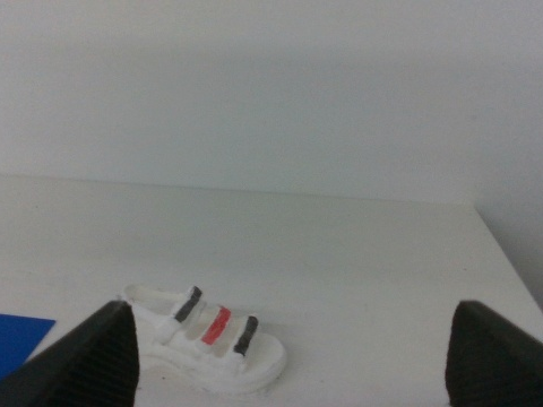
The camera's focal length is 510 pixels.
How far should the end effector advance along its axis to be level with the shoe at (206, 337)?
Approx. 19.1 centimetres.
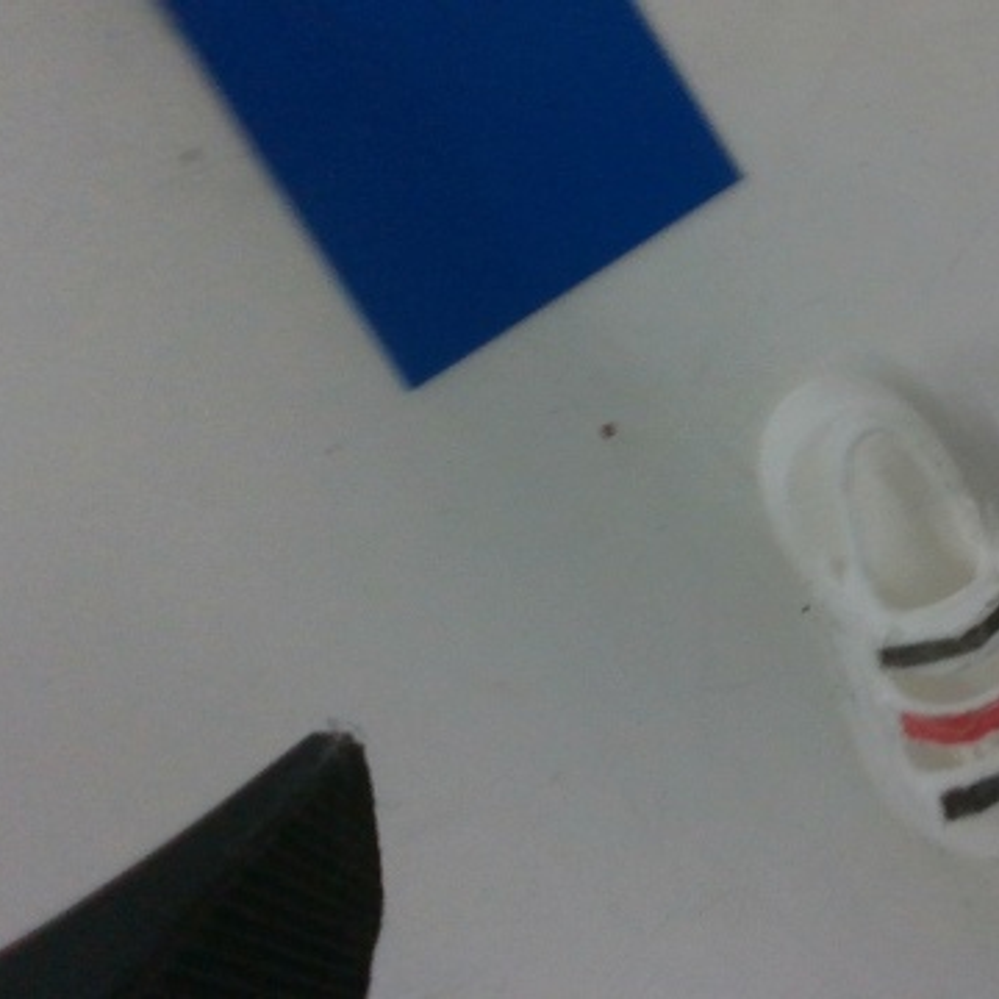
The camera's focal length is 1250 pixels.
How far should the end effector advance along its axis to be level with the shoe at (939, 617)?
Approx. 15.7 centimetres.
